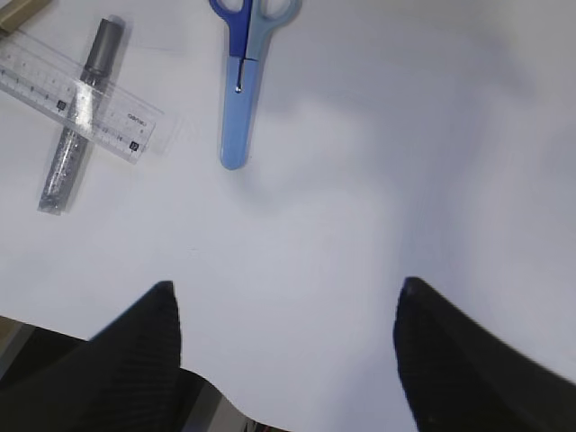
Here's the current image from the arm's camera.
Prompt: How far should the hand move laterally to line up with the blue scissors?
Response: left: 1.7 cm

Prompt: How far back from the lens is the blue scissors?
Response: ~26.5 cm

